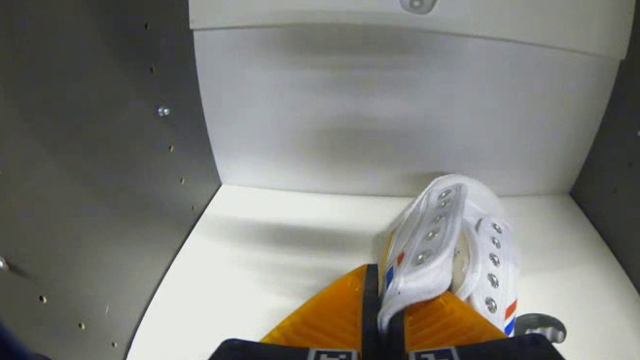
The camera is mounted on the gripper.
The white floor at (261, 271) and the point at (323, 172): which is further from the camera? the point at (323, 172)
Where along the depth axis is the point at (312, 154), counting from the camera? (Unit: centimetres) 25.7 cm
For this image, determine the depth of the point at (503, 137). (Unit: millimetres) 218 mm
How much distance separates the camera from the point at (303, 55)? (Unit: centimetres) 20.2 cm
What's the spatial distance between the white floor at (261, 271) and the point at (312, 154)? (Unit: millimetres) 113 mm
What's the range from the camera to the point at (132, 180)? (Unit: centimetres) 17.5 cm
